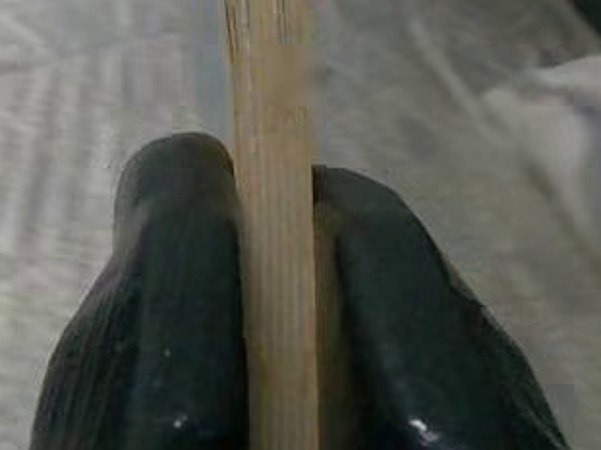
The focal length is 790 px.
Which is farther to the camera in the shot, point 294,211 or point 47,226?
point 47,226

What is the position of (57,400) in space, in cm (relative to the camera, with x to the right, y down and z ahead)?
(-1.9, 1.4, 6.1)

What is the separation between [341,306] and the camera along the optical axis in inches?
2.71

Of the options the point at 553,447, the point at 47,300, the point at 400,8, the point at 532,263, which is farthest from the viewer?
the point at 400,8

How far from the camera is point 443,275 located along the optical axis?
0.071 metres

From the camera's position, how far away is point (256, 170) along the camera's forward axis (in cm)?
7.6

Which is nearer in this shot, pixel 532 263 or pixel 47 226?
pixel 47 226

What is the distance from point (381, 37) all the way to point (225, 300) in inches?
35.74

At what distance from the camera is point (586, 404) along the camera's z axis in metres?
0.599

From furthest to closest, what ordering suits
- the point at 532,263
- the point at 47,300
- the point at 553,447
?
the point at 532,263
the point at 47,300
the point at 553,447

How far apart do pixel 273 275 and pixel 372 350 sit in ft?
0.042

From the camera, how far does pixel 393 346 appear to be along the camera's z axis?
0.064m

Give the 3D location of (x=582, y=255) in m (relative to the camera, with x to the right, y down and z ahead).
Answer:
(0.247, 0.025, 0.738)

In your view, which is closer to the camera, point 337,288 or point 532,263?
point 337,288

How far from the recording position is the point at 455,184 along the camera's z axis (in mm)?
757

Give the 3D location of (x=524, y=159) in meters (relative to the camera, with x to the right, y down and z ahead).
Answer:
(0.224, -0.068, 0.822)

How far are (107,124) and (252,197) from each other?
0.596m

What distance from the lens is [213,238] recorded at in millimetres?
69

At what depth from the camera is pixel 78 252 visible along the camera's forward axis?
0.531 m

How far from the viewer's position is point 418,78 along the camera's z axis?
2.923ft

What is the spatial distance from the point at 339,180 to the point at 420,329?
0.069 ft

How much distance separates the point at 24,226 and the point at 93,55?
0.245 metres

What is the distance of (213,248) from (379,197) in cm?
1.9
